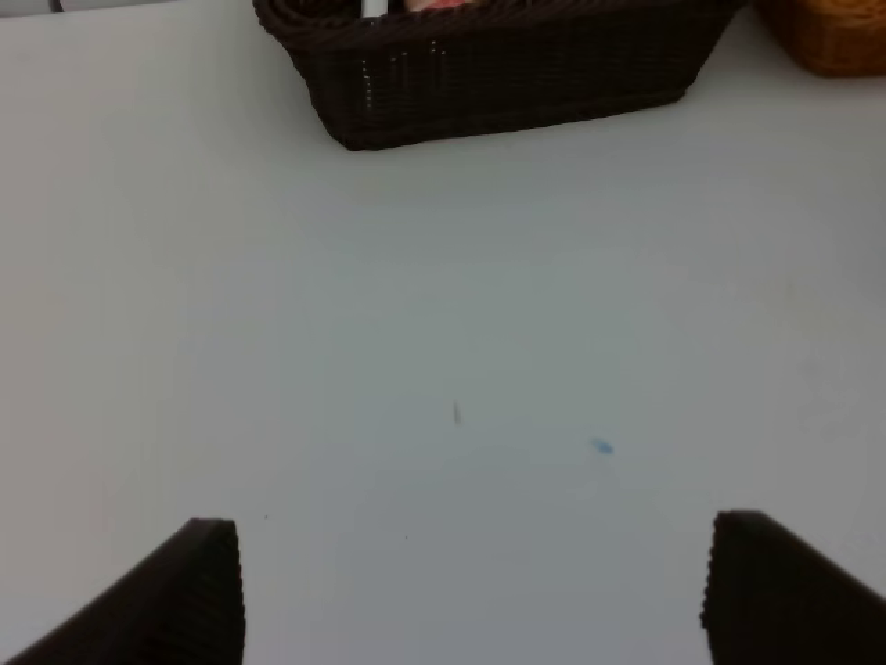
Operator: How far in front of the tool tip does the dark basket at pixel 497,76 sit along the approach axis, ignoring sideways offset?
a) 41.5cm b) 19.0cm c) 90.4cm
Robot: a
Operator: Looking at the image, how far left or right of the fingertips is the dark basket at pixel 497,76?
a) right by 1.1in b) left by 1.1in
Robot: a
